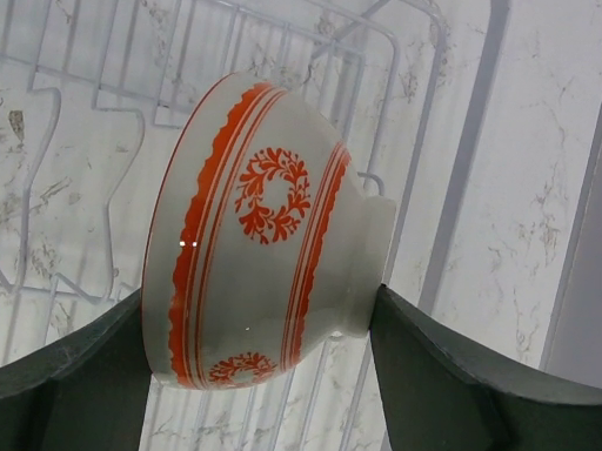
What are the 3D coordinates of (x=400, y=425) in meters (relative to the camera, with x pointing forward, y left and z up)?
(0.110, -0.024, -0.048)

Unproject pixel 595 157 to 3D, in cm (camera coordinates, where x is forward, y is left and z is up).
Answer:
(39.9, -24.5, 5.6)

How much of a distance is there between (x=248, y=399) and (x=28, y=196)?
18.3 cm

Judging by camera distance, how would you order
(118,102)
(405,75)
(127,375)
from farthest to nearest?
(405,75)
(118,102)
(127,375)

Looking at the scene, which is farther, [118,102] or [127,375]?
[118,102]

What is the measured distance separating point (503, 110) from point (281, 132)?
27.7 cm

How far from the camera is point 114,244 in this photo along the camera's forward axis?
0.848 feet

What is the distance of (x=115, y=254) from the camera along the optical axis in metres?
0.26

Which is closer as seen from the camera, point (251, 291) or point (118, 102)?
point (251, 291)

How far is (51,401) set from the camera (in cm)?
6.9

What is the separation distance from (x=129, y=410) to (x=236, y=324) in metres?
0.03

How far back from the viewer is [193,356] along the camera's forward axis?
0.12 metres

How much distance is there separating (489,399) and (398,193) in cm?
26.2

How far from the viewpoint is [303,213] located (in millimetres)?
120

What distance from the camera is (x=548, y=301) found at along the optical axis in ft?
1.26

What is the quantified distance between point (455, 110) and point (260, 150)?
25.2 cm

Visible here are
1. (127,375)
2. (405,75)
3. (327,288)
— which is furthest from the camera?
(405,75)

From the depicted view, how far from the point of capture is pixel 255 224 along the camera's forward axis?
0.373 ft

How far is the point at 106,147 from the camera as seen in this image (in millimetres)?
251

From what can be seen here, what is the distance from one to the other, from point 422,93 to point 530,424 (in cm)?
29.4

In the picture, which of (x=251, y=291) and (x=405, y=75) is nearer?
(x=251, y=291)

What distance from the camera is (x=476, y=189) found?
0.35 meters

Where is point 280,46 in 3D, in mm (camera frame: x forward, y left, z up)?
(281, 13, 109)
